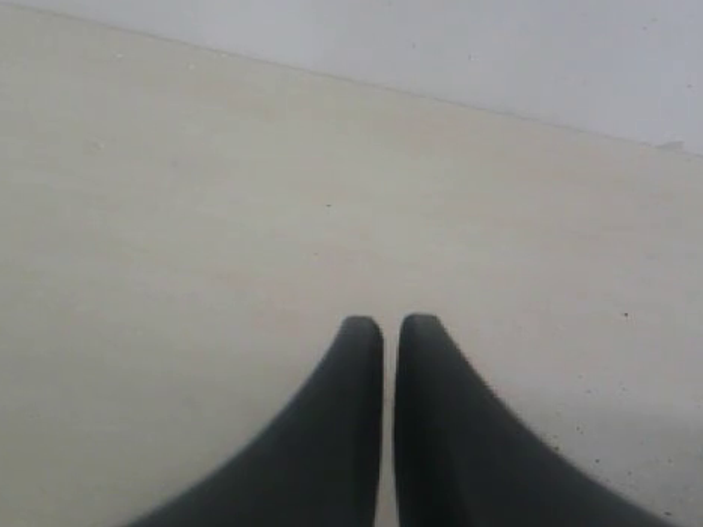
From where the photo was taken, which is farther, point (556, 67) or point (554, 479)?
point (556, 67)

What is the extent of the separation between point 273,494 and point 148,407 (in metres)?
0.296

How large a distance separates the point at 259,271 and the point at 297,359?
7.3 cm

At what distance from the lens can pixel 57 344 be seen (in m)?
0.369

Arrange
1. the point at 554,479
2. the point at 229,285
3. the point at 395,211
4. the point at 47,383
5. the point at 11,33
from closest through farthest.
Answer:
1. the point at 554,479
2. the point at 47,383
3. the point at 229,285
4. the point at 395,211
5. the point at 11,33

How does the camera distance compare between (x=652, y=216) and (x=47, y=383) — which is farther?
(x=652, y=216)

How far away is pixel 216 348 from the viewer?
38.4 centimetres

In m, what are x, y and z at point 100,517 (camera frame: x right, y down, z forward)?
(-0.097, 0.097, 0.304)

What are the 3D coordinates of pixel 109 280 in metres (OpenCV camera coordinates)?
(-0.130, 0.009, 0.411)

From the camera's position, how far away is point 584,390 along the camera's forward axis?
0.407 m

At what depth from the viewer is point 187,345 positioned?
383 mm

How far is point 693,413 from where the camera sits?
0.407 meters

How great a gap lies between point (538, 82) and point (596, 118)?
0.230ft

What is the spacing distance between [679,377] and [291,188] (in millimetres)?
274

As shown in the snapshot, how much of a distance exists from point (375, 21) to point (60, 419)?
1.475 feet

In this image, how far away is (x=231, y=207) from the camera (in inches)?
19.08

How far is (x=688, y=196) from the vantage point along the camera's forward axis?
2.071ft

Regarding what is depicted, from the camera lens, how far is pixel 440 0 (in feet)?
2.081

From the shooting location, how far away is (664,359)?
44.1 centimetres

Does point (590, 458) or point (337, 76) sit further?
point (337, 76)

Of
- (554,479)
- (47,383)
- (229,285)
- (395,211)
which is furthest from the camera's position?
(395,211)

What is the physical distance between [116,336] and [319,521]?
337mm

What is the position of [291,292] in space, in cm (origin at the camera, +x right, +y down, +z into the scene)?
(-3.4, 1.7, 43.0)
